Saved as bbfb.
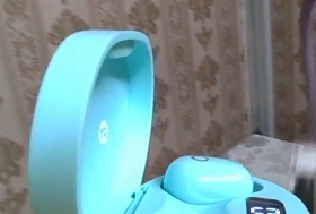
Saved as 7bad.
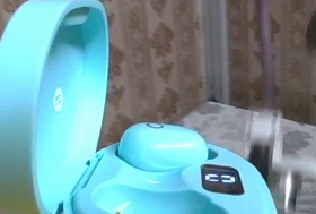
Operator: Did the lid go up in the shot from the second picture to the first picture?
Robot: no
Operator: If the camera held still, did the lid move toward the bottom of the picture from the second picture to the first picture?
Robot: yes
